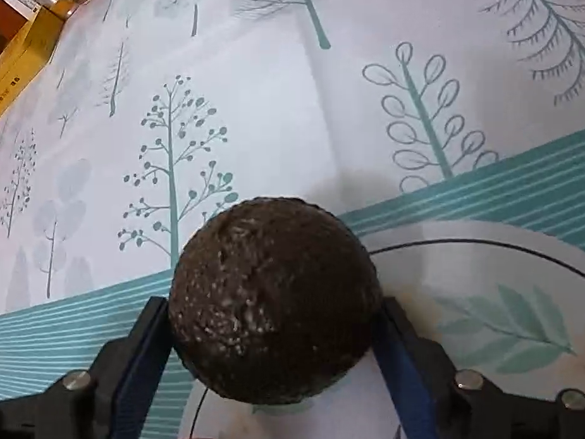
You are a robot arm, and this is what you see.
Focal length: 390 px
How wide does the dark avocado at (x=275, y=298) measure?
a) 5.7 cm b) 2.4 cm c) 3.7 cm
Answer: a) 5.7 cm
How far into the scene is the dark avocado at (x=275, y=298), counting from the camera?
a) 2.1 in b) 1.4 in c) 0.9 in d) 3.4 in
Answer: d) 3.4 in
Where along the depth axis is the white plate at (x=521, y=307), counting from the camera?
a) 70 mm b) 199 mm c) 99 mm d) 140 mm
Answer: c) 99 mm
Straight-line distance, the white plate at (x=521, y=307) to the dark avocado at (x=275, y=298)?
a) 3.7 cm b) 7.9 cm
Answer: b) 7.9 cm
